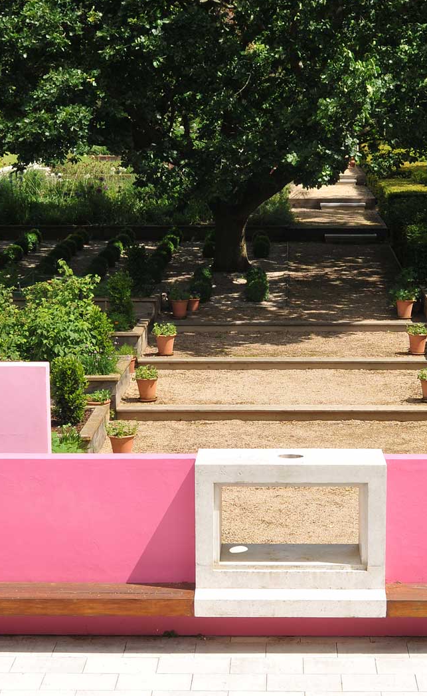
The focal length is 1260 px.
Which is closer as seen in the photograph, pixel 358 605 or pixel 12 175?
pixel 358 605

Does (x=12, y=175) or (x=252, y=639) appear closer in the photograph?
(x=252, y=639)

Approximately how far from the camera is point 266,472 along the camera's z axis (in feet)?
28.4

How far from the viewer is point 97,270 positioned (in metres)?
21.7

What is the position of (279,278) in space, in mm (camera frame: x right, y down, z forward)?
(1166, -1213, 22466)

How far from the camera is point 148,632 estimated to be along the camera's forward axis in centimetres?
914

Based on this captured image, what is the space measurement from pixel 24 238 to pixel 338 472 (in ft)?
58.9

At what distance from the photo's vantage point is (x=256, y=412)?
15.2 metres

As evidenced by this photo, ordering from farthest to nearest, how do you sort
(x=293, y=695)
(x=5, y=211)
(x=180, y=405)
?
(x=5, y=211)
(x=180, y=405)
(x=293, y=695)

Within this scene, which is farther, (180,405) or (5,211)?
(5,211)

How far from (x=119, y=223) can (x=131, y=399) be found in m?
12.1

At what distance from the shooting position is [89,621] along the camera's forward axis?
911 centimetres

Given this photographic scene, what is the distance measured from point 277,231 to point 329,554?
1754cm

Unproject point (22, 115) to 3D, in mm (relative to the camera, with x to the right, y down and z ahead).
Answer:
(-2742, -3329, 18721)

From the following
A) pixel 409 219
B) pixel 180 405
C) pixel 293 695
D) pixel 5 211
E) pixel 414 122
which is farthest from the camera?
pixel 5 211

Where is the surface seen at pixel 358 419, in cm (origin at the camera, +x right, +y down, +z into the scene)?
(175, 87, 1521)

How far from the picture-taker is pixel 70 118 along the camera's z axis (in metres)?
18.1

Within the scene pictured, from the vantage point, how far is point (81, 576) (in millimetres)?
9190

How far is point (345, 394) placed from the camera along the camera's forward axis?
52.6ft

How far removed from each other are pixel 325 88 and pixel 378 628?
34.5 feet

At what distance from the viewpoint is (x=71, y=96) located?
61.0 ft

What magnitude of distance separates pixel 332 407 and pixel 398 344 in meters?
3.33

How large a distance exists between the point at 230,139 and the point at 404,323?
12.2ft
